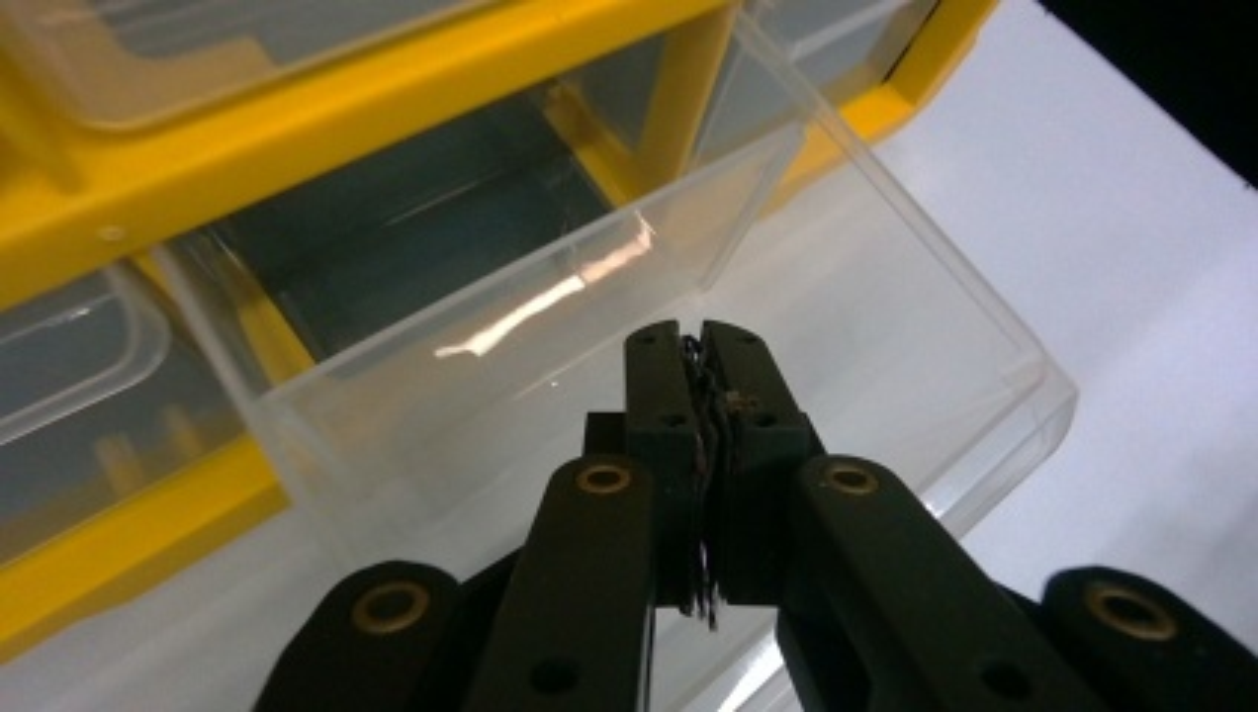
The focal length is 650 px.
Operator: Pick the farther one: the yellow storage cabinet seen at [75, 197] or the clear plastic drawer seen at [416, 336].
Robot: the clear plastic drawer
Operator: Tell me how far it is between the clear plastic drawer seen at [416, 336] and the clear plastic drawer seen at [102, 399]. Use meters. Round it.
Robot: ~0.05 m
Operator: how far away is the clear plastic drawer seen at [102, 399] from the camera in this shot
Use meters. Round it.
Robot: ~0.10 m
